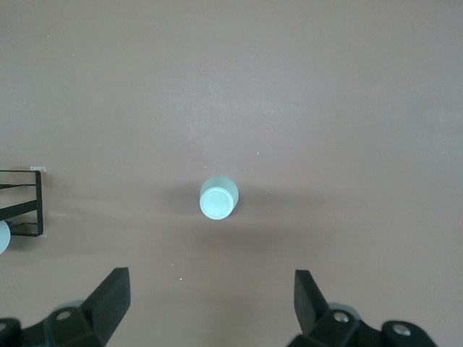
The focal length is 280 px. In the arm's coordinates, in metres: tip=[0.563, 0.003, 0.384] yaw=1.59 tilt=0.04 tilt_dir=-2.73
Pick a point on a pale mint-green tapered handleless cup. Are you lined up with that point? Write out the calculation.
Pale mint-green tapered handleless cup: pixel (219, 195)
Where the gripper would land: (228, 196)
Gap right in the picture ≈ -0.014 m
Gap up in the picture ≈ 0.001 m
Picture right, in the arm's axes = (cos(yaw), sin(yaw)) = (cos(1.59), sin(1.59)) = (-0.019, 1.000)
Picture up, in the arm's axes = (-sin(yaw), cos(yaw)) = (-1.000, -0.019)
Move = gap right × picture right + gap up × picture up = -0.014 × (-0.019, 1.000) + 0.001 × (-1.000, -0.019) = (-0.001, -0.014) m
Goal = tip + move = (0.563, 0.003) + (-0.001, -0.014) = (0.562, -0.011) m
Distance to move = √((-0.001)² + (-0.014)²) = 0.014 m
Lined up (within 0.02 m)? 0.014 < 0.02, so yes
